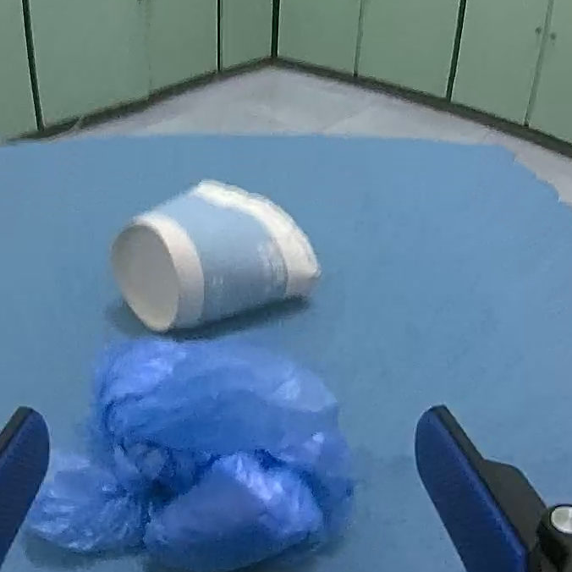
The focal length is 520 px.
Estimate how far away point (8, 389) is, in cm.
20.6
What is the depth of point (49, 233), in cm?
30.3
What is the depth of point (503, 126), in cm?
194.1
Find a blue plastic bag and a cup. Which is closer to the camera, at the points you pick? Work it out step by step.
Blue plastic bag: at (218, 464), depth ≈ 14.6 cm
Cup: at (213, 254), depth ≈ 22.0 cm
Comparison: 14.6 < 22.0
Closer to the camera: blue plastic bag
